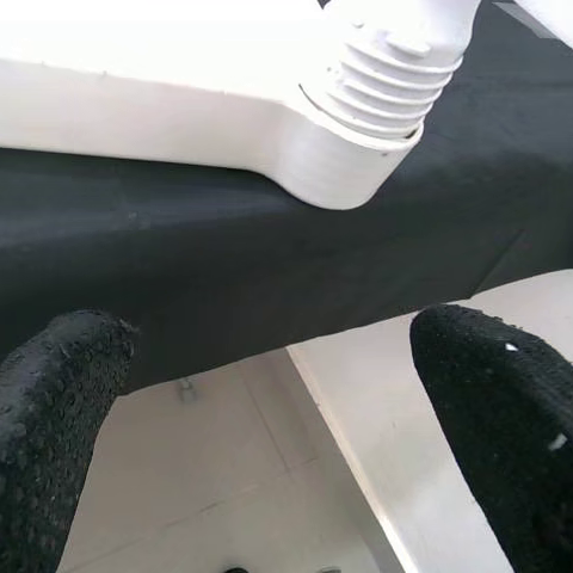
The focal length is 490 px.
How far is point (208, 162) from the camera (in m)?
0.20
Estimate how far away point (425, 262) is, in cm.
27.9
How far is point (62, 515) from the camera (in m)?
0.07
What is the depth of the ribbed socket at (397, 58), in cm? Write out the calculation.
True size ≈ 4.5 cm
Edges: (327, 33), (450, 77)
Size in pixels = √((450 − 327)² + (77 − 33)²) = 131 px
Depth = focal length × true size / size in pixels = 490 × 4.5 / 131 = 16.8 cm
